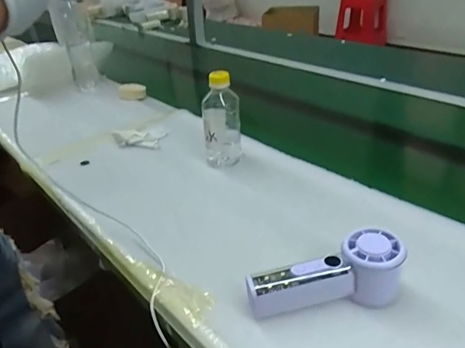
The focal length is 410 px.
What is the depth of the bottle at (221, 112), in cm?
63.0
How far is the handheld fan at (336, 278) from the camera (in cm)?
39.8
